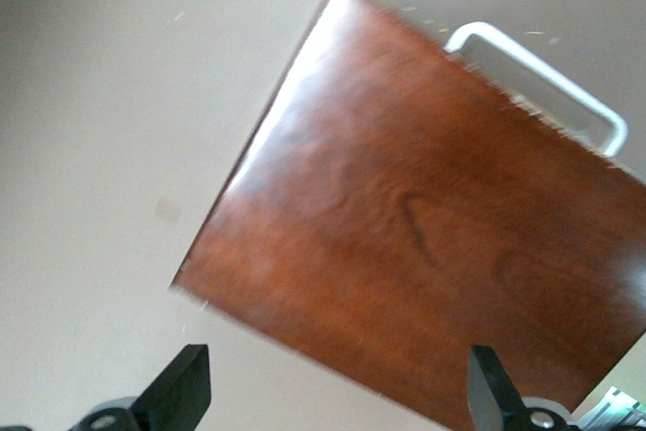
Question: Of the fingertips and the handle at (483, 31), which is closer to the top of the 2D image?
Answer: The handle at (483, 31)

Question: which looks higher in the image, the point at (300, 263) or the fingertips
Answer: The point at (300, 263)

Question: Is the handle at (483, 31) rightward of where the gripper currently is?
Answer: Yes

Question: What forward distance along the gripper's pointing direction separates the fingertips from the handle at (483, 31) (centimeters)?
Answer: ~33.9 cm

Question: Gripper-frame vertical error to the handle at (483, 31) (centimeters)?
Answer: Up by 20.8 cm

